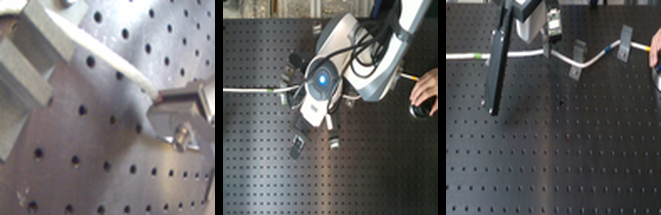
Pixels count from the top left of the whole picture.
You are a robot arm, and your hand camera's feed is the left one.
Tell me the distance from the viewpoint to the grey bracket at 24,65. Use metres. Round it. Return JSON. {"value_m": 0.08}
Camera distance of the spot at 126,202, in metres? Round it. Return JSON. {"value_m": 0.15}
Is the camera closer to the spot at 69,34 than to the spot at 169,194? Return JSON. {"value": true}
Estimate depth: the spot at 114,200. Use metres. Round it. Return JSON. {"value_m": 0.15}
Can you tell if the spot at 163,86 is closer to the camera than the spot at 26,124? Return JSON. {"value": false}
The spot at 16,96 is how far from the camera, in metres? Round it. Return JSON. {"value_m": 0.10}
Distance, the spot at 69,34 to the spot at 26,124, in metres? Round it. Return JSON. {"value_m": 0.05}
Estimate how far the spot at 169,194 lies from the grey bracket at 24,65 in the physical scene. Use metres. Round it. Return JSON. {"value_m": 0.16}
